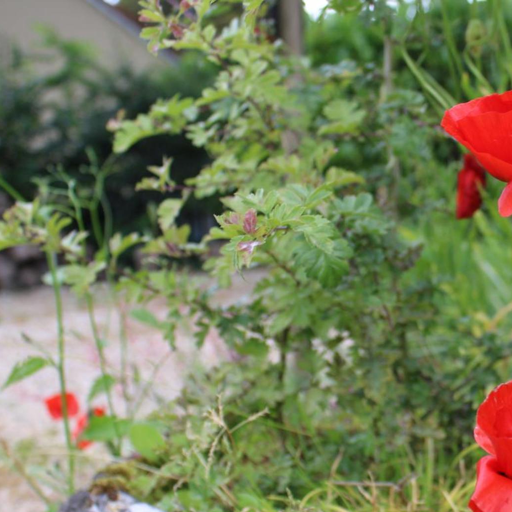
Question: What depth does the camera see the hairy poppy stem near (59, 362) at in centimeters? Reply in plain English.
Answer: I'd say 83.4cm.

